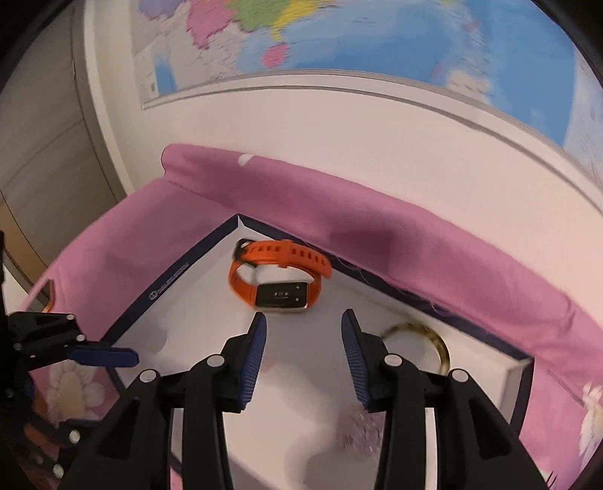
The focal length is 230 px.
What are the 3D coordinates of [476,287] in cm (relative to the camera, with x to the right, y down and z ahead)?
(16.2, 2.4, 17.0)

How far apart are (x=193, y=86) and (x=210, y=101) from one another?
2.09 inches

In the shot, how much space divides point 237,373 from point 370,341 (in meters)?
0.06

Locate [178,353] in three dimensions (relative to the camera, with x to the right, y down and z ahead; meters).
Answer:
(-0.098, 0.073, 0.154)

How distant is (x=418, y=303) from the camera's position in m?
0.15

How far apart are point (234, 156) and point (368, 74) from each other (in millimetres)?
215

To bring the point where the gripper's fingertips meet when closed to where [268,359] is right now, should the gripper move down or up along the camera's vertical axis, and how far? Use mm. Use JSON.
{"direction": "down", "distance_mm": 33}

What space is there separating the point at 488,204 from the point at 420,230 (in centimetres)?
7.1

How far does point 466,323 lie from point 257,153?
30.4 cm

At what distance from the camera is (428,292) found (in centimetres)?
20.5

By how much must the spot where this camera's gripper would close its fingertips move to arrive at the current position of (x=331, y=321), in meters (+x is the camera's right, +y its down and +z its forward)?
(0.020, 0.009, 0.039)

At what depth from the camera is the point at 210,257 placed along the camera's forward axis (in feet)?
0.67

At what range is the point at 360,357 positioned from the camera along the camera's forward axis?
0.08m

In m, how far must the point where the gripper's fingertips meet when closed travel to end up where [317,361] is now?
0.04

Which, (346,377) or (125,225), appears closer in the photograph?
(346,377)

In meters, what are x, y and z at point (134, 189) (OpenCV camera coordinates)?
(-0.987, -0.420, 1.051)

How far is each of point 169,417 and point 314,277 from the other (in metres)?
0.12

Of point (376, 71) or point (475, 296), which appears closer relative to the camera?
point (376, 71)

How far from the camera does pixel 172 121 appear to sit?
0.36 metres

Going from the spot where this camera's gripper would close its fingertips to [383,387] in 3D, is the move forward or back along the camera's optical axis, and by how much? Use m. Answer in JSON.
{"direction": "back", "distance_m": 0.063}

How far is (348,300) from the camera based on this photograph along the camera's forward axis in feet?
0.58

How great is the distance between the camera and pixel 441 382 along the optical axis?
0.217 ft

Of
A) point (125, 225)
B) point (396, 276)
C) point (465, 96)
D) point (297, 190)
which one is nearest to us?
point (465, 96)

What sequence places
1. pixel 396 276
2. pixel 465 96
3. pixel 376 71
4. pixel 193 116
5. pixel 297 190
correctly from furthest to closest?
1. pixel 193 116
2. pixel 297 190
3. pixel 396 276
4. pixel 376 71
5. pixel 465 96

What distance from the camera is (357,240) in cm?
23.3

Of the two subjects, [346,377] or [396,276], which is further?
[396,276]

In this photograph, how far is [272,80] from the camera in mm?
195
